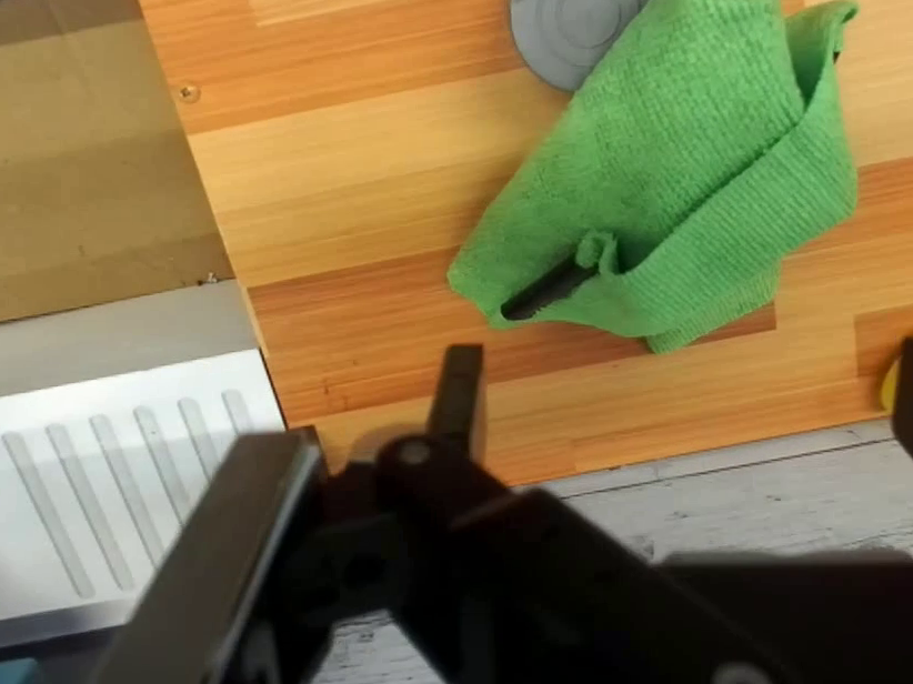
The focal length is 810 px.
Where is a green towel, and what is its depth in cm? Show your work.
Location: (684, 177)
Endpoints: (578, 91), (788, 252)
Size in pixels = sqrt((788 - 578)^2 + (252 - 91)^2) = 265 px
Physical size ≈ 7.9 cm
Distance from the camera = focal length * physical size / size in pixels = 810 * 7.9 / 265 = 24.1 cm
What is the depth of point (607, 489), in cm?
33.7
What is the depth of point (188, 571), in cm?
9.1
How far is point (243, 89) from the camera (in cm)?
28.7
